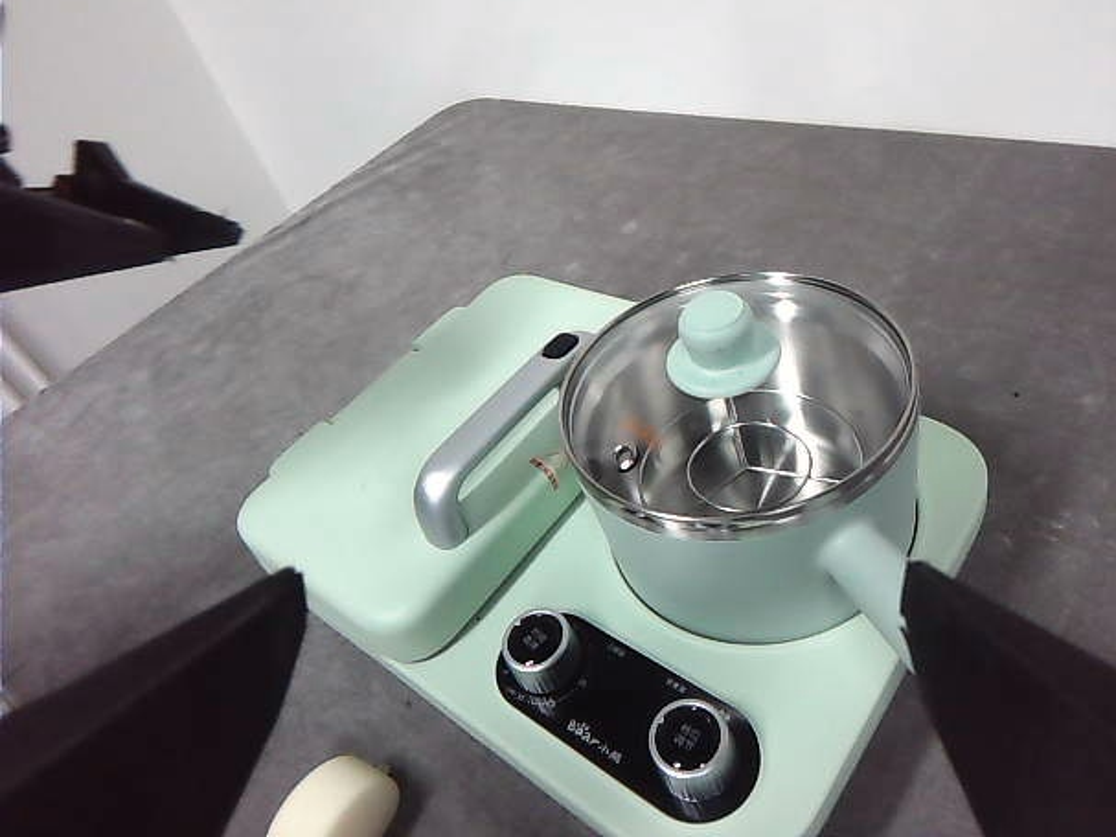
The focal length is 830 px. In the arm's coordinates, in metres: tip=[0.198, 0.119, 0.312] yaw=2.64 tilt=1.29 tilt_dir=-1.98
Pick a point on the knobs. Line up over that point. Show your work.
Knobs: at (541, 650)
Where the gripper would land: below the picture
Offset right in the picture ≈ -0.088 m
Offset up in the picture ≈ 0.142 m
Picture right, in the arm's axes = (cos(yaw), sin(yaw)) = (cos(2.64), sin(2.64)) = (-0.877, 0.481)
Picture up, in the arm's axes = (-sin(yaw), cos(yaw)) = (-0.481, -0.877)
Move = offset right × picture right + offset up × picture up = -0.088 × (-0.877, 0.481) + 0.142 × (-0.481, -0.877) = (0.009, -0.167) m
Goal = tip + move = (0.198, 0.119) + (0.009, -0.167) = (0.207, -0.048) m
Distance to move = √(0.009² + (-0.167)²) = 0.167 m
Already lined up (within 0.02 m)? 0.167 ≥ 0.02, so no
